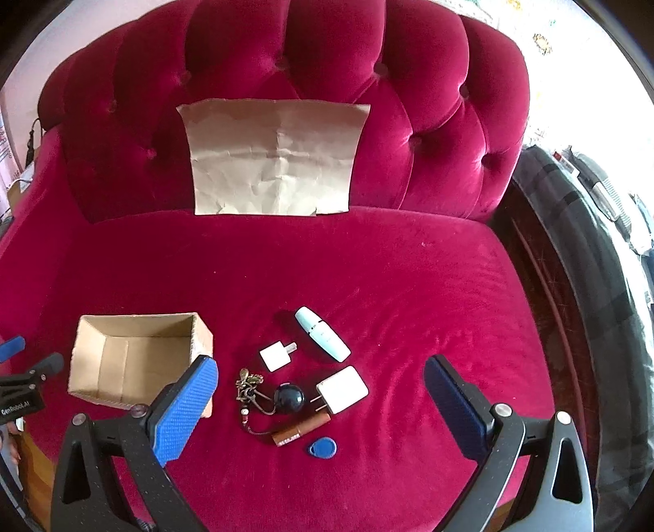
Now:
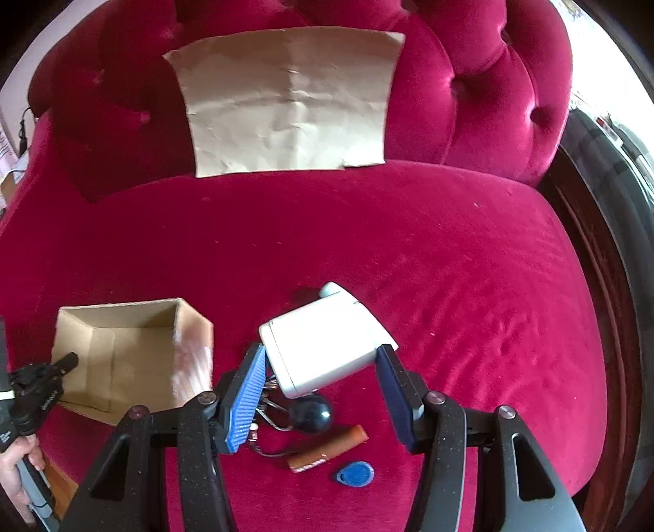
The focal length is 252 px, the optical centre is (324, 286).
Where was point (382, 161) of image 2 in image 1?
[347, 209]
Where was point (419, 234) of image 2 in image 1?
[371, 270]
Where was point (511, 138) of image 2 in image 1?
[461, 184]
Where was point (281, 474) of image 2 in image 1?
[267, 448]
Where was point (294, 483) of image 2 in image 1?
[277, 455]
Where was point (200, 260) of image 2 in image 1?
[202, 286]
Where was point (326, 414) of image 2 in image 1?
[300, 399]
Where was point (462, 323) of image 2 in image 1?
[403, 337]
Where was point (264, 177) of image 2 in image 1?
[252, 219]
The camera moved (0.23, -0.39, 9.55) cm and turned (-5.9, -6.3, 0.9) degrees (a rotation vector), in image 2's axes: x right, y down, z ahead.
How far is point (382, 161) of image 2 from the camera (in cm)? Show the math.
In image 1: (347, 209)
Lens distortion: too large to triangulate
Depth by eye ≈ 35.0 cm
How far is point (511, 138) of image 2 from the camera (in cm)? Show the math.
In image 1: (461, 184)
Lens distortion: too large to triangulate
Depth by eye ≈ 30.5 cm
